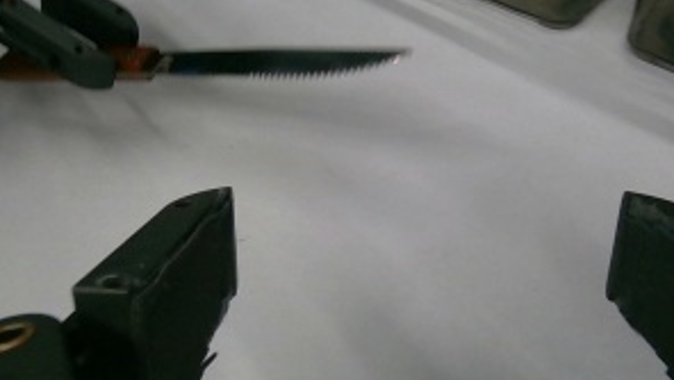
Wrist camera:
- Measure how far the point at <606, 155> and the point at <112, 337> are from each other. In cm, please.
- about 15.6 centimetres
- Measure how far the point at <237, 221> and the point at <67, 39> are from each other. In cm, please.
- about 9.4 centimetres
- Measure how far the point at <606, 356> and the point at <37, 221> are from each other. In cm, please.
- about 21.8 centimetres
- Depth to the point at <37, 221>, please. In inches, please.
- about 8.5 inches
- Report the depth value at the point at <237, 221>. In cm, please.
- about 18.7 centimetres
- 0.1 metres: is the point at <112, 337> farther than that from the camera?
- no
